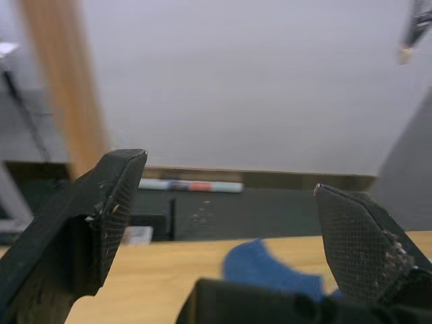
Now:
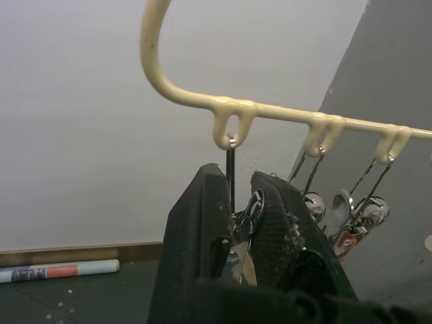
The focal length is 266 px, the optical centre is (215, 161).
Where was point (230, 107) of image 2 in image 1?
moved
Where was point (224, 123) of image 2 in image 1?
moved
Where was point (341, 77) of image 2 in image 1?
out of view
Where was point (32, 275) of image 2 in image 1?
[180, 187]
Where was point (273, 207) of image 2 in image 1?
on the gripper
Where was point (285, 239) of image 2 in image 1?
on the gripper
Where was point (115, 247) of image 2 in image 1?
[240, 170]
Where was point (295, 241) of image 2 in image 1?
on the gripper
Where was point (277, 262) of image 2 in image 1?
on the gripper
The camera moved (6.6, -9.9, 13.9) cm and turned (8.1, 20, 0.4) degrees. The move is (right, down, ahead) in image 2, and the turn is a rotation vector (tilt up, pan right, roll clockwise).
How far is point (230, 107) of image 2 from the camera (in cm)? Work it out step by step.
Same point in image 1: it moved, so can't triangulate
Estimated depth ≈ 10.1 cm
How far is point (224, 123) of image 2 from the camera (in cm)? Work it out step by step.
Same point in image 1: it moved, so can't triangulate
Estimated depth ≈ 10.5 cm
